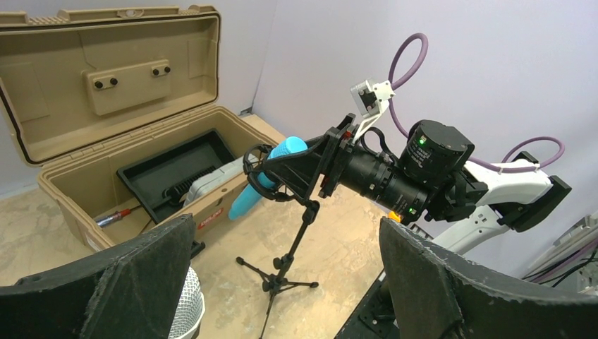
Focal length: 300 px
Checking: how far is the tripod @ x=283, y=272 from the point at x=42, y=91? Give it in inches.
20.4in
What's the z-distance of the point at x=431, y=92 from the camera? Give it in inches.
31.1in
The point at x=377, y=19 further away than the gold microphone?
The camera can't see the gold microphone from here.
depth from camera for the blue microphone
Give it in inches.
16.1in
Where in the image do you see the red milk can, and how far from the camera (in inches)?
I can't tell, because I don't see any red milk can.
